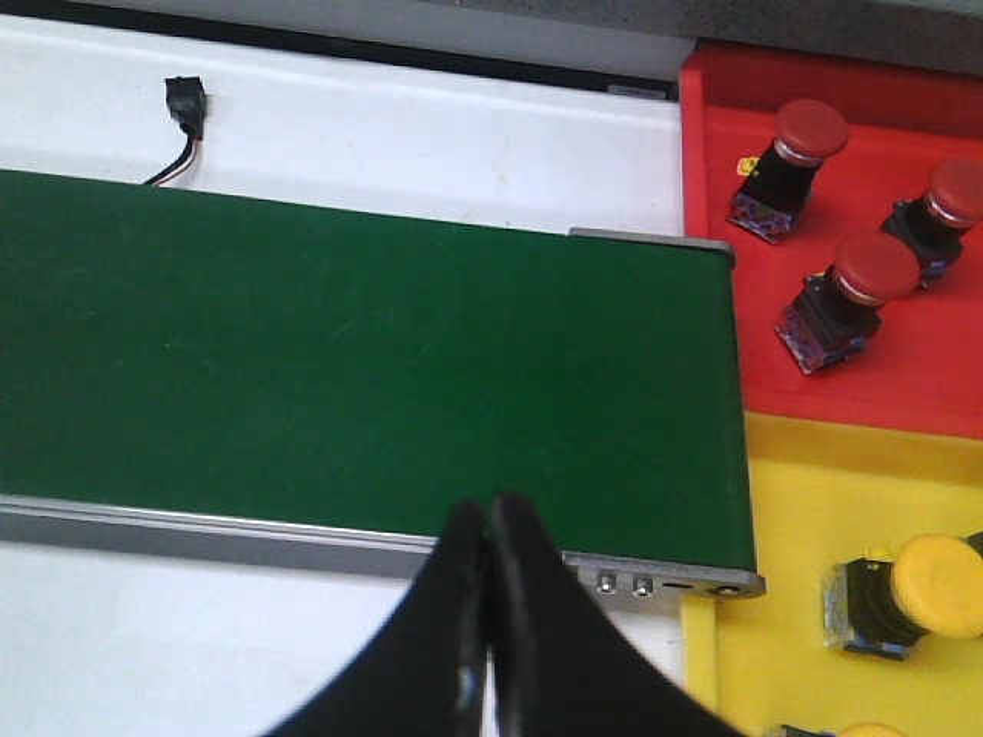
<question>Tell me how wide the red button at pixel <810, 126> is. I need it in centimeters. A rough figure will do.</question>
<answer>3 cm</answer>
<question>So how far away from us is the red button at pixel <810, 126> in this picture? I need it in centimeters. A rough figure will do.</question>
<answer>39 cm</answer>
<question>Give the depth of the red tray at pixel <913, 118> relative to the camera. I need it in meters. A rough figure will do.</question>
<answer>0.49 m</answer>
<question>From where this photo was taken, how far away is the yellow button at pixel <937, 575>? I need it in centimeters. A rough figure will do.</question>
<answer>28 cm</answer>
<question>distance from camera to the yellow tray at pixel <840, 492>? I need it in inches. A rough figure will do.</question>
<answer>15 in</answer>
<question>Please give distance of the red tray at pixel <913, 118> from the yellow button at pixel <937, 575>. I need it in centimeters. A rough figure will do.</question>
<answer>33 cm</answer>
